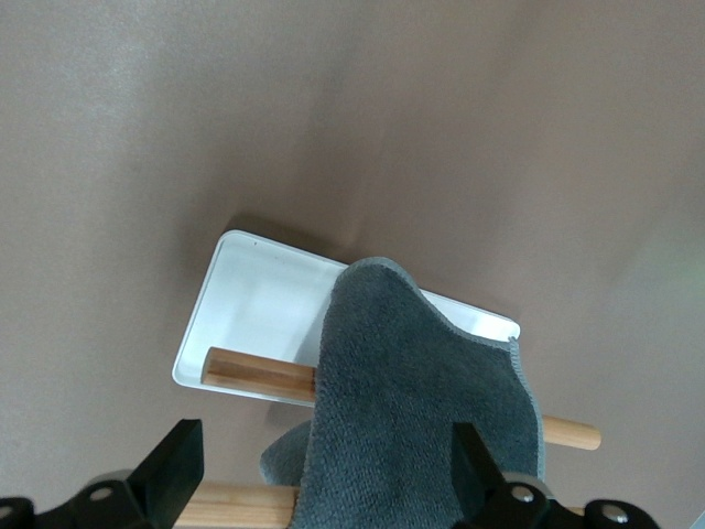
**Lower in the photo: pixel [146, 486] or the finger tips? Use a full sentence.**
In the photo, pixel [146, 486] appears lower than the finger tips.

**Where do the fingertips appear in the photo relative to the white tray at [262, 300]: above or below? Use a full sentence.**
In the photo, the fingertips are below the white tray at [262, 300].

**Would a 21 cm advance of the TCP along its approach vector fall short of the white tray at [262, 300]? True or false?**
False

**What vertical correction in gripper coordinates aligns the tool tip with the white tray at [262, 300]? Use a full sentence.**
The TCP, moving up or down in the gripper's own frame to center on the white tray at [262, 300], needs to go 3.3 cm up.

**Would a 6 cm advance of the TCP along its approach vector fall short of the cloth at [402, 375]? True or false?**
False

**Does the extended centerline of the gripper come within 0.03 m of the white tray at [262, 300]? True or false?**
False

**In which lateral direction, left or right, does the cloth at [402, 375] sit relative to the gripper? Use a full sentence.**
Horizontally, the cloth at [402, 375] is offset from the gripper to the right.

